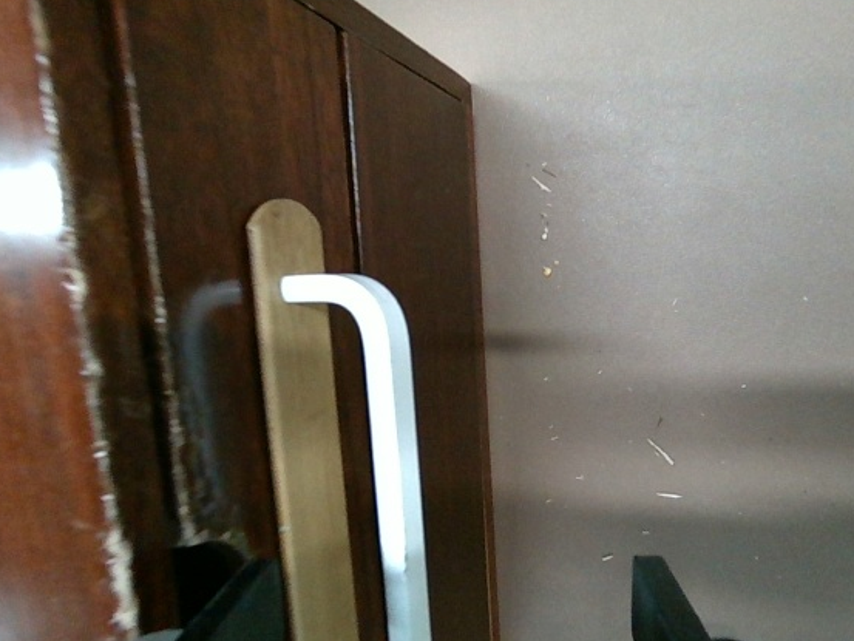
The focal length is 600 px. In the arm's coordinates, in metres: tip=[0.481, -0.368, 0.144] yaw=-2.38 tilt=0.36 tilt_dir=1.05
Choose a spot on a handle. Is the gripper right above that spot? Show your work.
Handle: pixel (377, 315)
Where the gripper would land: (575, 422)
Gap right in the image ≈ -0.019 m
Gap up in the image ≈ 0.073 m
Image right, in the arm's axes = (cos(yaw), sin(yaw)) = (cos(-2.38), sin(-2.38)) = (-0.724, -0.690)
Image up, in the arm's axes = (-sin(yaw), cos(yaw)) = (0.690, -0.724)
Move = gap right × image right + gap up × image up = -0.019 × (-0.724, -0.690) + 0.073 × (0.690, -0.724) = (0.064, -0.040) m
Goal = tip + move = (0.481, -0.368) + (0.064, -0.040) = (0.545, -0.408) m
Length of the move = √(0.064² + (-0.040)²) = 0.075 m
Lined up (within 0.02 m)? 0.075 ≥ 0.02, so no
